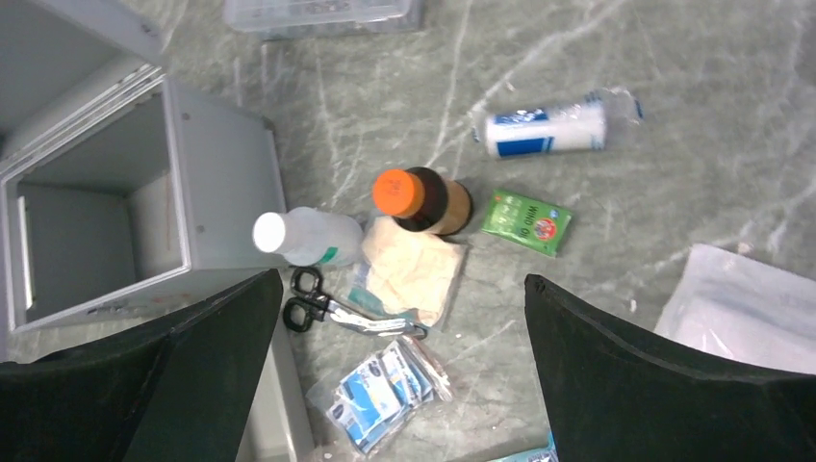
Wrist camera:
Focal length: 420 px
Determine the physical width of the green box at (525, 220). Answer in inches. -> I'd say 1.3 inches.
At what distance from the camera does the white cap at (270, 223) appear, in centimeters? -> Looks like 29.4 centimeters.
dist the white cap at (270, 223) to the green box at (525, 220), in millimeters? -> Somewhere around 181 millimeters.
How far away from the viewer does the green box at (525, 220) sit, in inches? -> 11.8 inches from the camera.
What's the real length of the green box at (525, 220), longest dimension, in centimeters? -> 5.6 centimeters.
